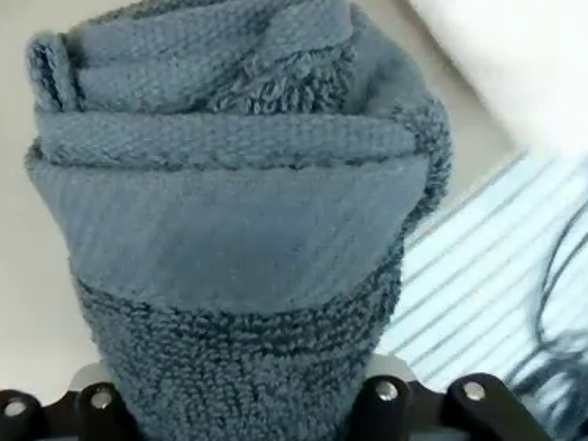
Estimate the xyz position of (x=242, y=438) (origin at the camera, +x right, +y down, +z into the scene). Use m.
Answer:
(-0.009, 0.042, 0.103)

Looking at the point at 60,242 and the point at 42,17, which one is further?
the point at 60,242

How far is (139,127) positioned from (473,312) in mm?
511

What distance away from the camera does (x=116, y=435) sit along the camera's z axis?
0.311 ft

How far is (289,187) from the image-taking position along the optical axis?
79 mm

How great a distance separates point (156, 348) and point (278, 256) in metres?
0.028

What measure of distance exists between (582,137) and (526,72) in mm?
45

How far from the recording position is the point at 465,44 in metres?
0.222

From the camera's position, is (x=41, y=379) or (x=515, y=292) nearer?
(x=41, y=379)

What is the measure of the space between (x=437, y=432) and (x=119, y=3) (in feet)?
0.665

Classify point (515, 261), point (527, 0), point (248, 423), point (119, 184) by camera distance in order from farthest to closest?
point (515, 261) → point (527, 0) → point (248, 423) → point (119, 184)

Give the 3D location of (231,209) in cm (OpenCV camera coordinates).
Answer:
(-0.9, -0.2, 8.0)

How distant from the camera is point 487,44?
0.215 m

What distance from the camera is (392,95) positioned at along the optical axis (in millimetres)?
91

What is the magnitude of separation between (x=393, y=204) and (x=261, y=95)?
27mm

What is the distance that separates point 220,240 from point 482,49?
7.02 inches

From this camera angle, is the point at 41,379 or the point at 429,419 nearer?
the point at 429,419

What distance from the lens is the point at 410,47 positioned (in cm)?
26.4

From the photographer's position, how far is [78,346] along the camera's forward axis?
28.1 centimetres

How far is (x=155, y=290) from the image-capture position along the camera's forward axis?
0.088 m

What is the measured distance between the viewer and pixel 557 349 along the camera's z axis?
598 mm

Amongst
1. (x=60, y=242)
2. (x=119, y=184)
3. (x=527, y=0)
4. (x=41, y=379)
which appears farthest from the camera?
(x=41, y=379)

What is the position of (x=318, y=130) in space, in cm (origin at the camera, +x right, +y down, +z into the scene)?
(0.4, -1.3, 7.9)
